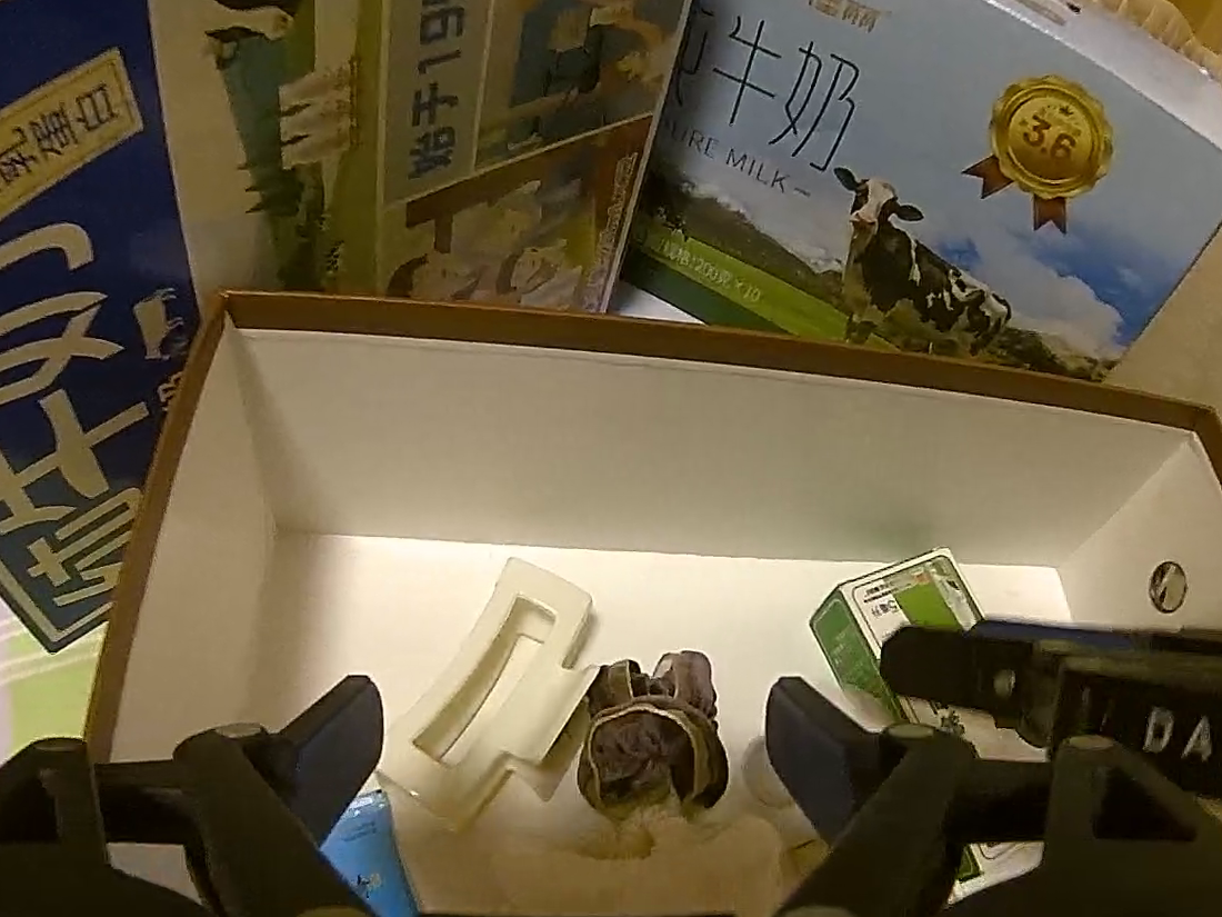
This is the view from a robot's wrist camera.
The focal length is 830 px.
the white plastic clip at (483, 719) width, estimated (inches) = 1.6
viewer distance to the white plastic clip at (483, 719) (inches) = 9.6
